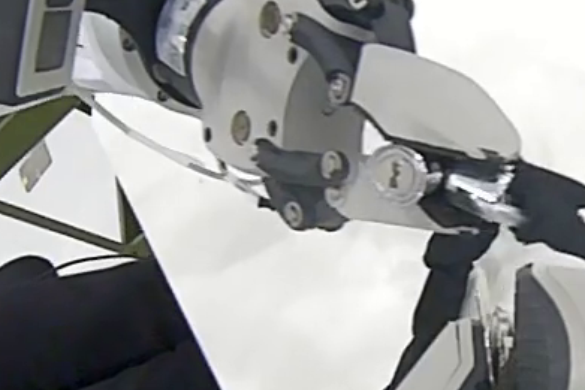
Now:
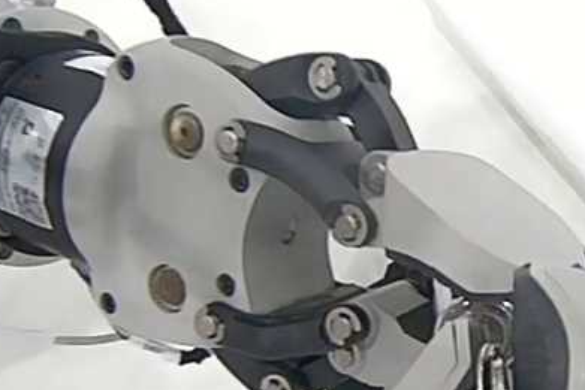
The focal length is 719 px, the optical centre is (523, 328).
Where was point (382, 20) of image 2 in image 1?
[563, 4]
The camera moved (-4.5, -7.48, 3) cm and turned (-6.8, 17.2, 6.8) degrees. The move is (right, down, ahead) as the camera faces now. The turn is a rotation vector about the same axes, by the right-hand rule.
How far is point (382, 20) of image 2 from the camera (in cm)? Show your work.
Same point in image 1: (563, 4)
Lens distortion: small
Without the rotation = (563, 4) rotated by (6.8, -17.2, -6.8) degrees = (290, -110)
Disparity in y = -110 - 20 = -130 px
Pixels from centre = -110 - 328 = -438 px
Depth = (focal length × move down - pixels from centre × move ahead) / disparity = (719 × (-7.48) - (-438) × 3) / (-130) = (-5378.12 - (-1314)) / (-130) = -4064.12 / (-130) = 31.3 cm
